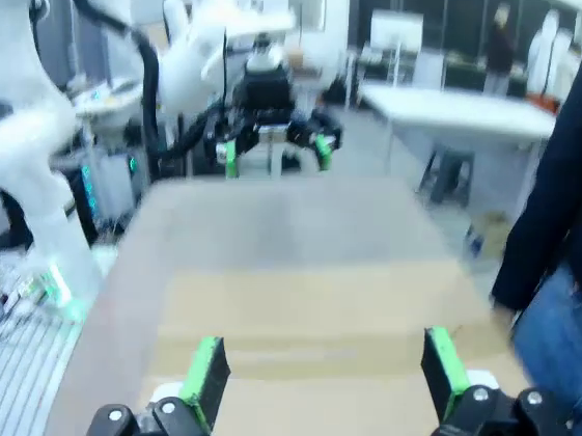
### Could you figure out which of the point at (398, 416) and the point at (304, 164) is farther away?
the point at (304, 164)

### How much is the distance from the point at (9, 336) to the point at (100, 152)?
1745 millimeters

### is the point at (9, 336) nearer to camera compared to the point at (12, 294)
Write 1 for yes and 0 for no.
1

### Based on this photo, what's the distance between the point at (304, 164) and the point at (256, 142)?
2581 millimeters

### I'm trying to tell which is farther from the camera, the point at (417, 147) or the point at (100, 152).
the point at (417, 147)

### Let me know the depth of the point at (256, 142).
423 millimeters

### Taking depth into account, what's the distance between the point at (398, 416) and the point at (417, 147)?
3387 millimeters

